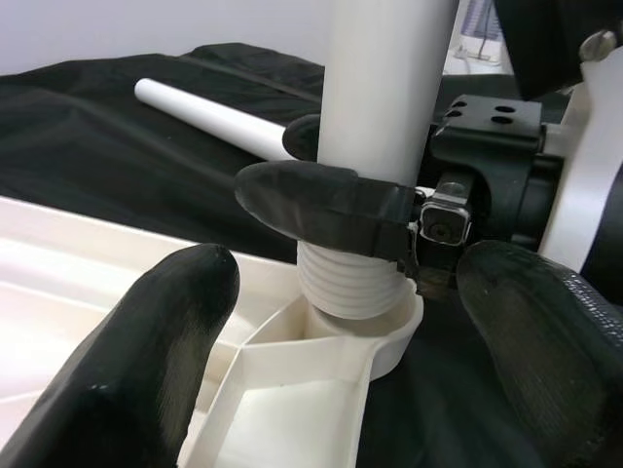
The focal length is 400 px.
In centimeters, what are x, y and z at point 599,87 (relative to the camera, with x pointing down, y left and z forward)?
(-3.1, -6.1, 8.4)

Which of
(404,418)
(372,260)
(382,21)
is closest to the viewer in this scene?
(382,21)

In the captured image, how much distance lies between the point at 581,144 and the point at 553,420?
0.062 m

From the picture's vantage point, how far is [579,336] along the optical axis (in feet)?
0.201

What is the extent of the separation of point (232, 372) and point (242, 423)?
0.076 feet

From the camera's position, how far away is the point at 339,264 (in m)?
0.140

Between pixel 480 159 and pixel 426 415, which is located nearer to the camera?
pixel 480 159

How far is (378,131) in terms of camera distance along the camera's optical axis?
0.114m

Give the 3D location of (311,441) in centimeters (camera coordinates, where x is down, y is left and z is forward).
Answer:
(8.6, 0.1, 16.2)

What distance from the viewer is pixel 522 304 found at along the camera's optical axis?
7.3 cm

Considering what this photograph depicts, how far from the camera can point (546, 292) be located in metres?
0.069

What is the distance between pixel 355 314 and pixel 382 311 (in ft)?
0.037

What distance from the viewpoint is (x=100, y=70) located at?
0.492 metres

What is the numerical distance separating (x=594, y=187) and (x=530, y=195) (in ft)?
0.048

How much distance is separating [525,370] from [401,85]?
7.6 cm

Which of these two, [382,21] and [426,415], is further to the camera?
[426,415]

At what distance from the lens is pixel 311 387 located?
18.0 cm

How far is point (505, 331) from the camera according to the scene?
7.9 centimetres

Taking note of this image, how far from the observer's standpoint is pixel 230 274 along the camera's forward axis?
0.094 m

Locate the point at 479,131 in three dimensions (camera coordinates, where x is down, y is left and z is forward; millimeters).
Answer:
(-28, -45, 109)

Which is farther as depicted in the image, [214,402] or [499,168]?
[214,402]

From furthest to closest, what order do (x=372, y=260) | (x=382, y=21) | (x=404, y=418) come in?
(x=404, y=418) → (x=372, y=260) → (x=382, y=21)

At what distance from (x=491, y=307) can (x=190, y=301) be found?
0.062 m
